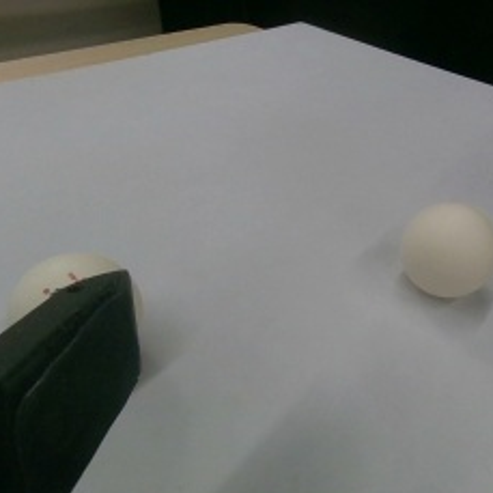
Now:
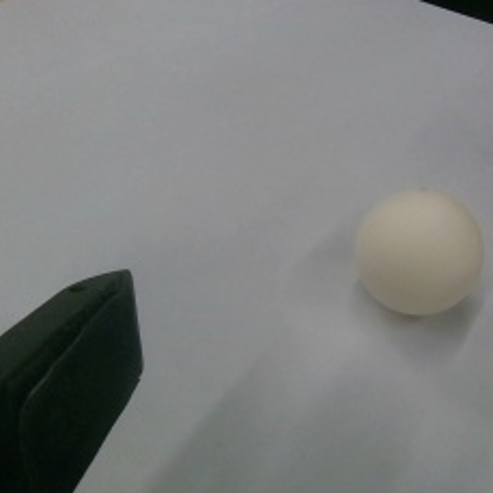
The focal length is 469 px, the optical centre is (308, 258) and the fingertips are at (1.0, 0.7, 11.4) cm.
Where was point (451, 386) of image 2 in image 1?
[476, 350]
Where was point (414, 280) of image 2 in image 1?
[447, 266]
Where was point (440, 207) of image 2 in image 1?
[467, 214]
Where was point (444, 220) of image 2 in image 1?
[470, 222]
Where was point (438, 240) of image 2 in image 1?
[466, 235]
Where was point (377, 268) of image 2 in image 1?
[419, 257]
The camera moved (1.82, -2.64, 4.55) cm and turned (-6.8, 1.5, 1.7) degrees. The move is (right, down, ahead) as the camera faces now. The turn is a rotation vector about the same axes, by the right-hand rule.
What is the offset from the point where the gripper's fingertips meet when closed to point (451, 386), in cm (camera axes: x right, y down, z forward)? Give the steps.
Same point in image 1: (476, 350)
Lens distortion: small
Corrected for the turn = (476, 350) rotated by (6.8, -1.5, -1.7) degrees = (462, 288)
Parallax in y = 288 - 386 = -98 px
Pixels from centre = 288 - 258 = 30 px
Depth = (focal length * move down - pixels from centre * move ahead) / parallax = (469 * (-2.64) - 30 * 4.55) / (-98) = (-1238.16 - 136.5) / (-98) = -1374.66 / (-98) = 14.0 cm
Right of the camera = (x - centre x) * depth / focal length = (451 - 308) * 14.0 / 469 = 4.3 cm
Down from the camera = (y - centre y) * depth / focal length = (386 - 258) * 14.0 / 469 = 3.8 cm
From the fingertips = (right, down, depth) - fingertips = (4.3, 3.8, 14.0) - (1.0, 0.7, 11.4) = (3.3, 3.1, 2.6) cm
Between the fingers? no
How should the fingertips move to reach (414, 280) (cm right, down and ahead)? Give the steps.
Same point in image 1: (447, 266)
Lens distortion: small
Corrected for the turn = (447, 266) rotated by (6.8, -1.5, -1.7) degrees = (434, 206)
Parallax in y = 206 - 280 = -74 px
Pixels from centre = 206 - 258 = -52 px
Depth = (focal length * move down - pixels from centre * move ahead) / parallax = (469 * (-2.64) - (-52) * 4.55) / (-74) = (-1238.16 - (-236.6)) / (-74) = -1001.56 / (-74) = 13.5 cm
Right of the camera = (x - centre x) * depth / focal length = (414 - 308) * 13.5 / 469 = 3.1 cm
Down from the camera = (y - centre y) * depth / focal length = (280 - 258) * 13.5 / 469 = 0.6 cm
From the fingertips = (right, down, depth) - fingertips = (3.1, 0.6, 13.5) - (1.0, 0.7, 11.4) = (2.1, -0.1, 2.1) cm
Between the fingers? no
